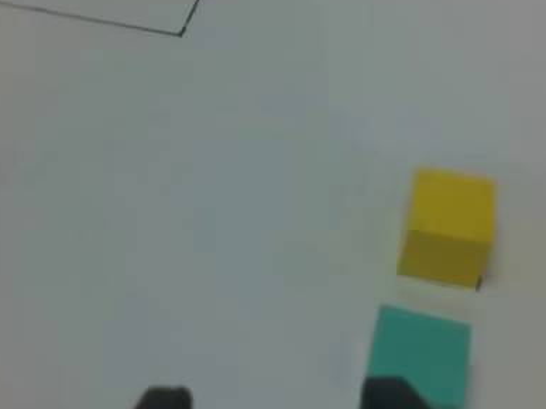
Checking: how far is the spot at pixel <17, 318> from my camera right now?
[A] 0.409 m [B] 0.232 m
[A]

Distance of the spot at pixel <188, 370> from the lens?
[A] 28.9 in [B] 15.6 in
[B]

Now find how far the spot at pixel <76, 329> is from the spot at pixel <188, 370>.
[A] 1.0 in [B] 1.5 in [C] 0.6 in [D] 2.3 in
[D]

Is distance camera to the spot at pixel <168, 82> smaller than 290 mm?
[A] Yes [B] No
[B]

